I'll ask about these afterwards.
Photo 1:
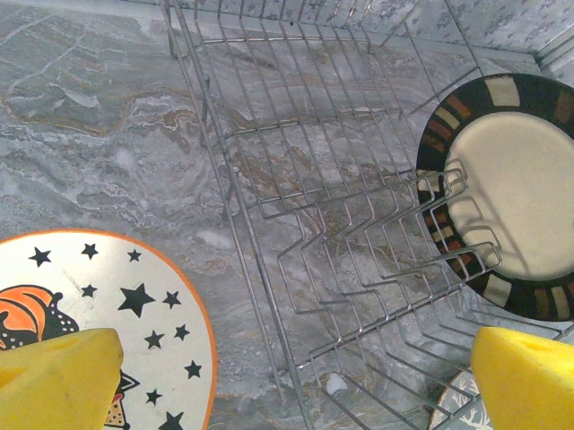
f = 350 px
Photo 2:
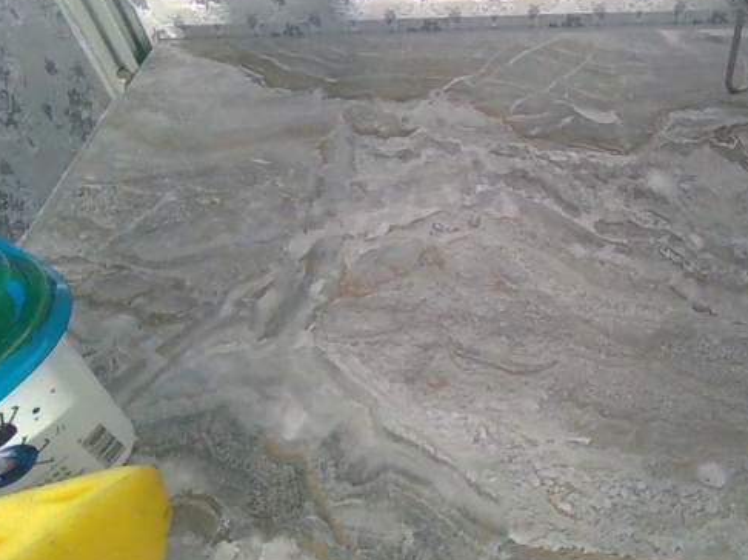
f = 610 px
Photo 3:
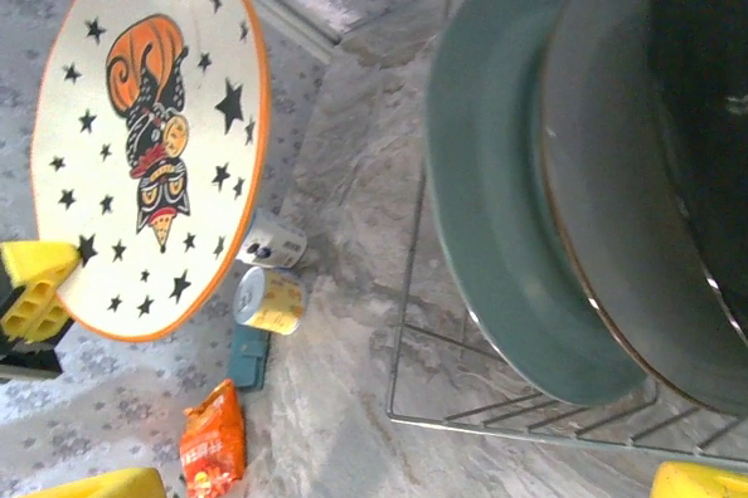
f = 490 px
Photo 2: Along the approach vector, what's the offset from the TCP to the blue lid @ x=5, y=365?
The blue lid @ x=5, y=365: 3.2 in.
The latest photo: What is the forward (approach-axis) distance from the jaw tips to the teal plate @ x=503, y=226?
Roughly 4.8 in.
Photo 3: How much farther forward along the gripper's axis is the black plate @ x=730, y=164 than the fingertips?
That'd be 3.0 in.
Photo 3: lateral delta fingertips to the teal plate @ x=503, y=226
About 1.5 in right, I think.
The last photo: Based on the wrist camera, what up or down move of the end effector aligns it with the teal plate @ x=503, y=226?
Offset is 0.6 in up.
